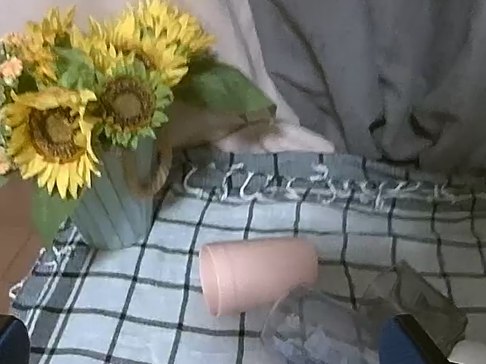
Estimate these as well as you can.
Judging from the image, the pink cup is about 12 cm long.
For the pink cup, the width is 6 cm.
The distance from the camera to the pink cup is 38 cm.
